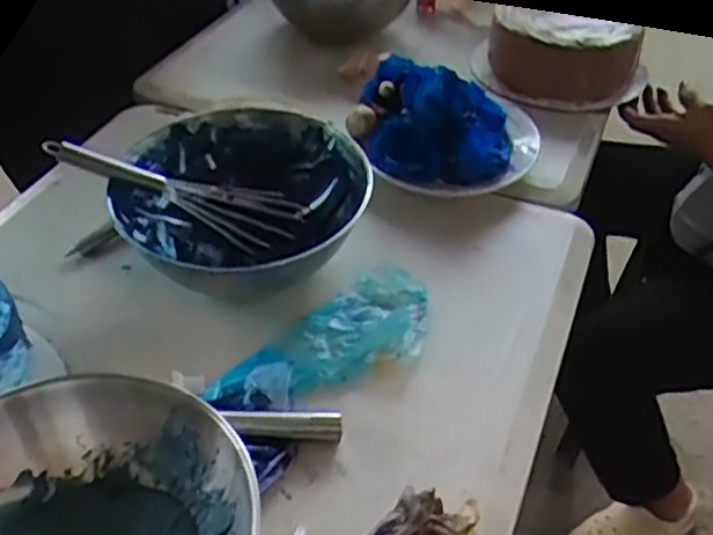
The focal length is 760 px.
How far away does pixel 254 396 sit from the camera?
62.8 cm

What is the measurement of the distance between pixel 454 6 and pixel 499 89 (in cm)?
25.7

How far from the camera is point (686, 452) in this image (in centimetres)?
141.2

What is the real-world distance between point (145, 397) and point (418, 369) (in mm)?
236

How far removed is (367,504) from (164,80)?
77.8 centimetres

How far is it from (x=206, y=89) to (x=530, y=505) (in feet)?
2.89

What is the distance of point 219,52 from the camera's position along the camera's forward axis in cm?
111.0

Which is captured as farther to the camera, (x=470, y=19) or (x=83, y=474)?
(x=470, y=19)

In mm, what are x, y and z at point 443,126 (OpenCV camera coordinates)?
(96, -154, 834)

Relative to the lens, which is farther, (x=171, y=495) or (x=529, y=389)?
(x=529, y=389)

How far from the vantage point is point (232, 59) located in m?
1.10

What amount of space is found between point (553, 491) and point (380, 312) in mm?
746

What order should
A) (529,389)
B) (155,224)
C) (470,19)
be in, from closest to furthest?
(529,389), (155,224), (470,19)

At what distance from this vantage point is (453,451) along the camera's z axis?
2.043ft

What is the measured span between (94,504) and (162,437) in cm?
7.0

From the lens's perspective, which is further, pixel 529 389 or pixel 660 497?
pixel 660 497

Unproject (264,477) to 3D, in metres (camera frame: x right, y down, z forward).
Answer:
(-0.070, 0.161, 0.581)

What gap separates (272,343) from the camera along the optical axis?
0.69 metres

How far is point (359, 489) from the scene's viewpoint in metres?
0.59

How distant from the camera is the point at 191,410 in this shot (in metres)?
0.54

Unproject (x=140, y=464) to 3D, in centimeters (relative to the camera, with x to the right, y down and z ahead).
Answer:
(-16.1, 14.7, 56.7)

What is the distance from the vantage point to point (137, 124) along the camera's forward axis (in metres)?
0.98

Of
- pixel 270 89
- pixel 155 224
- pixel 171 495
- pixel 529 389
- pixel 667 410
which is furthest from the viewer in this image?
pixel 667 410
